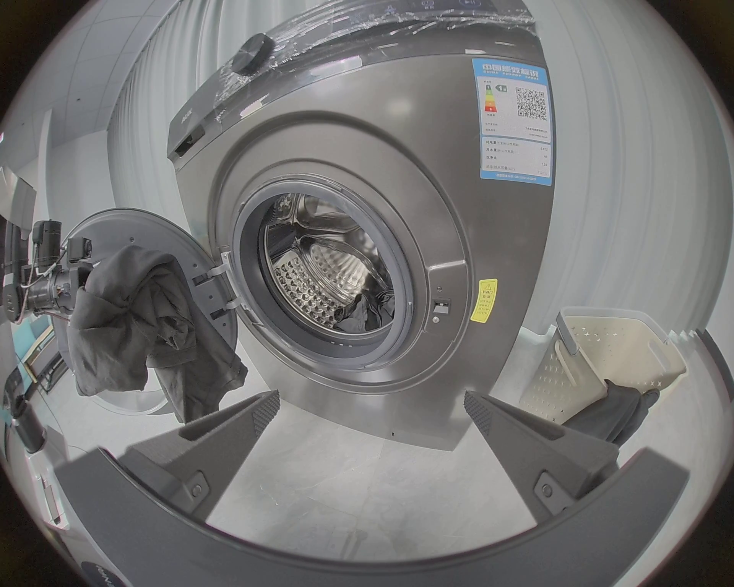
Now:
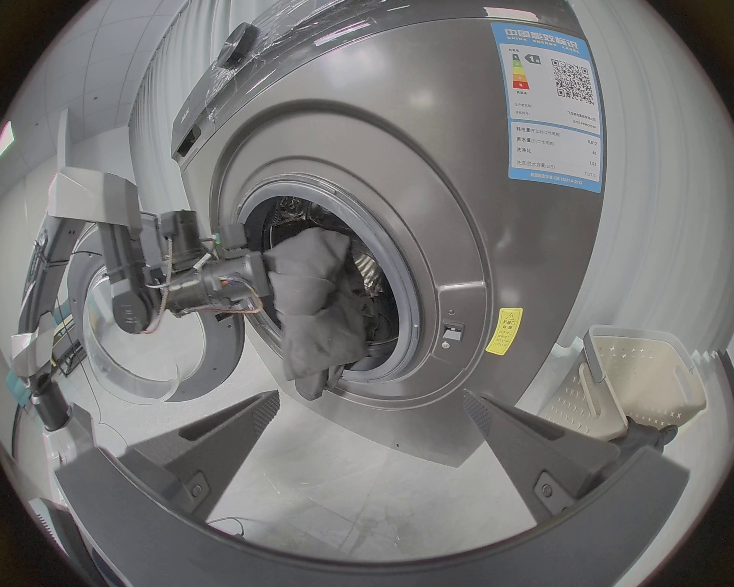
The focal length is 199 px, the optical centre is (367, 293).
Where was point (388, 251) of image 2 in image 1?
[385, 238]
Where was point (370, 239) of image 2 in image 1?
[371, 228]
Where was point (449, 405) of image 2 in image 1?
[441, 380]
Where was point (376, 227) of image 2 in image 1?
[374, 218]
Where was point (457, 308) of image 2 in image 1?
[444, 284]
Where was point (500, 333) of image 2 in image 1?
[481, 302]
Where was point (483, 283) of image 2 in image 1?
[464, 262]
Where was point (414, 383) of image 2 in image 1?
[408, 362]
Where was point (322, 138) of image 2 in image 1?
[329, 144]
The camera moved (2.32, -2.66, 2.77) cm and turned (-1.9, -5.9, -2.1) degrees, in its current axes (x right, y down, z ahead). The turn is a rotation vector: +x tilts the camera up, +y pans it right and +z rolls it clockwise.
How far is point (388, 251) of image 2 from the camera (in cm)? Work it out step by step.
In image 1: (385, 238)
Lens distortion: small
Without the rotation = (385, 238) rotated by (1.9, 5.9, 2.1) degrees = (408, 231)
Parallax in x = 408 - 388 = 20 px
Pixels from centre = 408 - 367 = 41 px
Depth = (focal length · move right - pixels from centre · move ahead) / parallax = (199 · 2.32 - 41 · 2.77) / 20 = (461.68 - 113.57) / 20 = 348.11 / 20 = 17.4 cm
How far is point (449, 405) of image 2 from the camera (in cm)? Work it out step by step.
In image 1: (441, 380)
Lens distortion: too large to triangulate
Depth ≈ 24.1 cm
